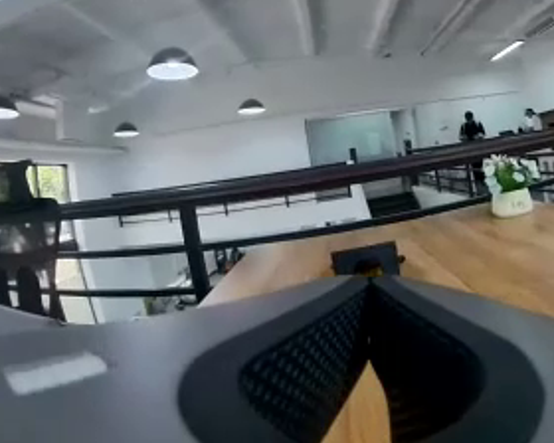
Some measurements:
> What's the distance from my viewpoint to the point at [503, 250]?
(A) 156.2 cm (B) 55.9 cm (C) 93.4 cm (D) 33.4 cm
(B) 55.9 cm
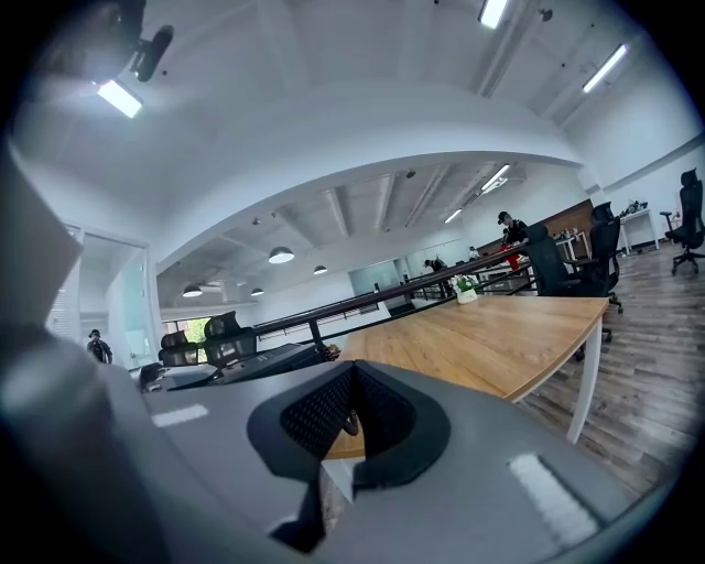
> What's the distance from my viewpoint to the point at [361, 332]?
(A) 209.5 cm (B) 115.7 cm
(B) 115.7 cm
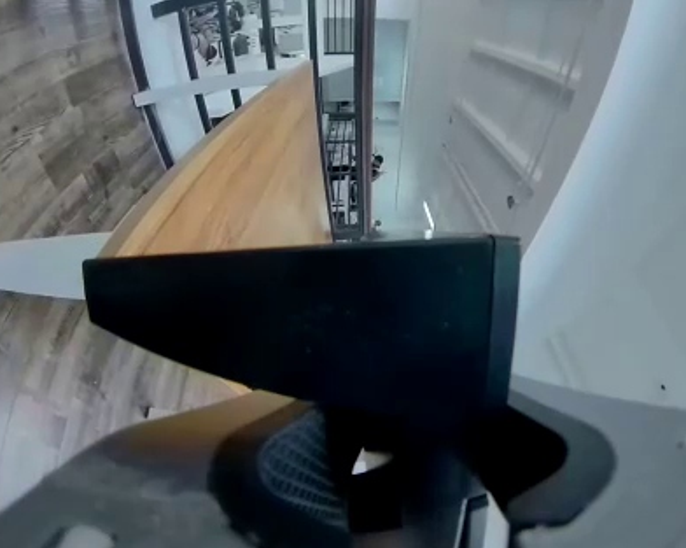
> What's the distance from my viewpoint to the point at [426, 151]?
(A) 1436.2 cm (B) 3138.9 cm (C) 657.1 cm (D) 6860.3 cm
(C) 657.1 cm
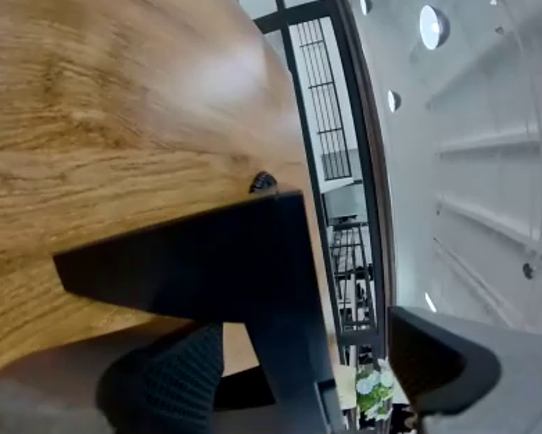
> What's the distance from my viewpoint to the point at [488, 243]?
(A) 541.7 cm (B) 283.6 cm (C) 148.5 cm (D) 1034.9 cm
(B) 283.6 cm
